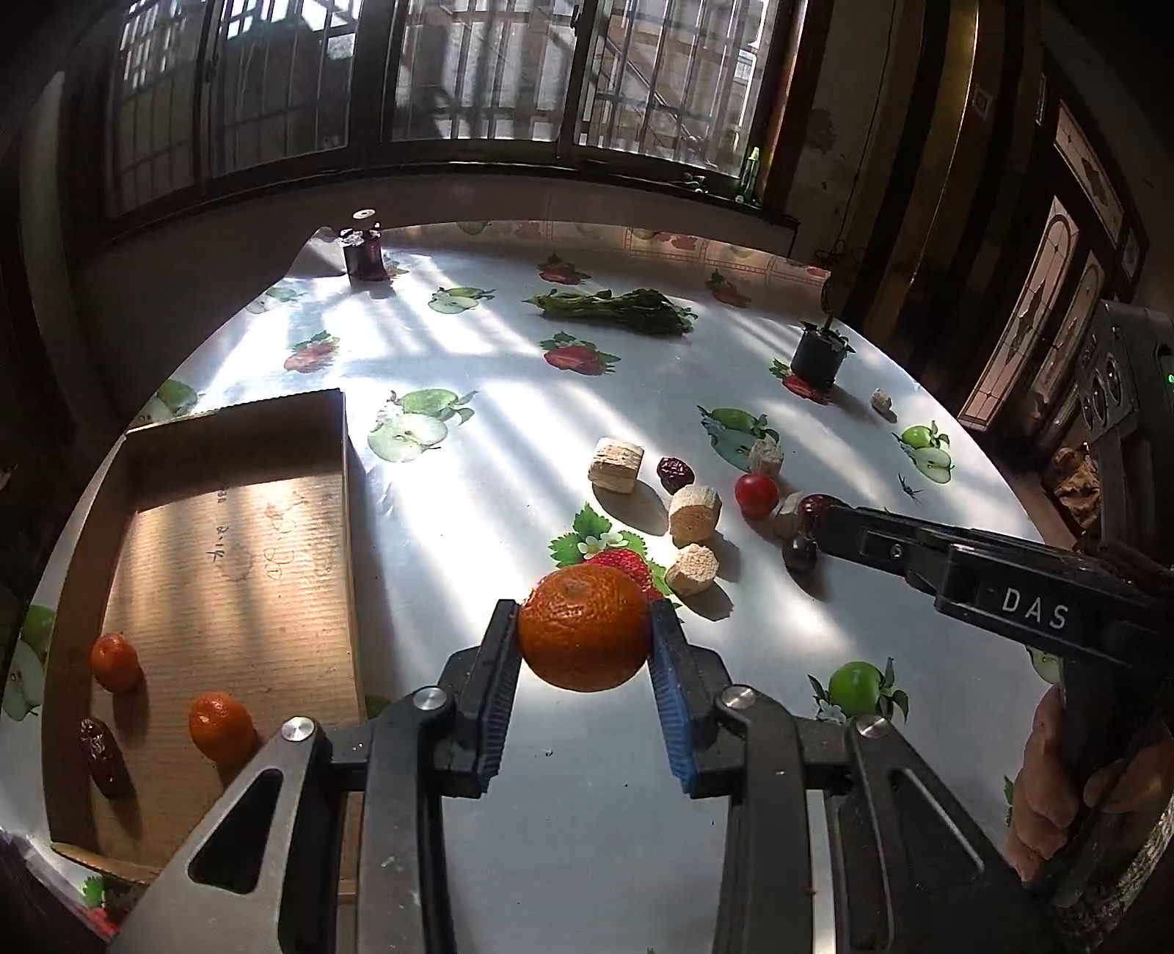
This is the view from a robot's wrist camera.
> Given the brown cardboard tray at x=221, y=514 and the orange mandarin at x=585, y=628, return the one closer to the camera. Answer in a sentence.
Of the brown cardboard tray at x=221, y=514 and the orange mandarin at x=585, y=628, nearest the camera position is the orange mandarin.
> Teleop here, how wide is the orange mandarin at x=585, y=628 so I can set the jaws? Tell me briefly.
For the orange mandarin at x=585, y=628, the width is 33 millimeters.
